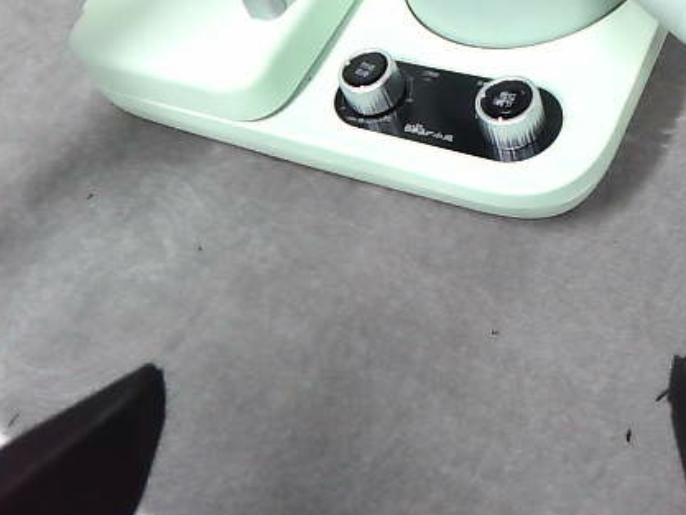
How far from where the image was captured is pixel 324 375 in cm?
40.6

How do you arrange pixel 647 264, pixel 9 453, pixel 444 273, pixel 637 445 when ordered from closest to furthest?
pixel 9 453
pixel 637 445
pixel 647 264
pixel 444 273

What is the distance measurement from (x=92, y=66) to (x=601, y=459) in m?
0.38

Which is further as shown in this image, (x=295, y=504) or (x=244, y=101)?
(x=244, y=101)

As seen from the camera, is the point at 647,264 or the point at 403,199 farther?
the point at 403,199

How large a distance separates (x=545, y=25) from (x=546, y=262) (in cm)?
12.9

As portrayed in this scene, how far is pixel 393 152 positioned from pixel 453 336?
0.10 m

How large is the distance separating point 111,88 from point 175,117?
4.9 centimetres

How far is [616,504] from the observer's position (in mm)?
326

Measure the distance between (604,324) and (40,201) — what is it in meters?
0.40

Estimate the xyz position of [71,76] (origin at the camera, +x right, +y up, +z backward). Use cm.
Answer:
(-21.8, 14.7, -61.8)

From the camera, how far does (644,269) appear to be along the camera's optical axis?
1.226 feet

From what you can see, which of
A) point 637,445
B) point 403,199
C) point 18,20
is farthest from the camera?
point 18,20

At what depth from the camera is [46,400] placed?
46.1 cm

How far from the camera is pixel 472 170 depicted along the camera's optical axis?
37.6 cm

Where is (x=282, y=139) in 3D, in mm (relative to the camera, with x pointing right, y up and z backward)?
(-36, 69, -436)

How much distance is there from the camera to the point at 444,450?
14.36 inches

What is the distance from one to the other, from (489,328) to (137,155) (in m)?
0.29

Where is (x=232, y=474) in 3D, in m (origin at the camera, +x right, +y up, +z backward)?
(-0.055, -0.111, -0.397)

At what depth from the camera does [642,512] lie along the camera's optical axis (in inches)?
12.64

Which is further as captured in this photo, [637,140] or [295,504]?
[637,140]

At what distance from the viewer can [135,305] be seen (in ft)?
1.56

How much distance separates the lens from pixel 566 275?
1.267 ft
